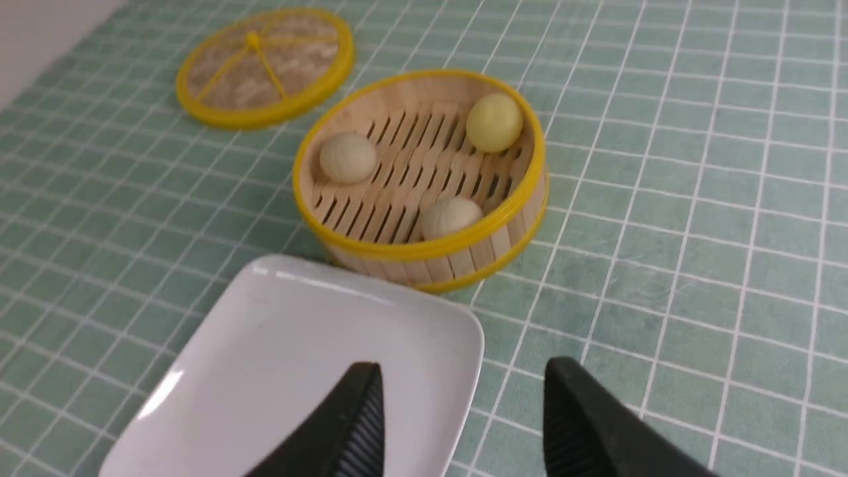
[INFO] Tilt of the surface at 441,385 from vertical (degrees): 78°
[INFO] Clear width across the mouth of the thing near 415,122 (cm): 22 centimetres
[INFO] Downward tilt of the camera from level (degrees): 50°
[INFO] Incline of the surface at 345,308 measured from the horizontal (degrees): 15°
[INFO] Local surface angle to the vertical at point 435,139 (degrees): 90°
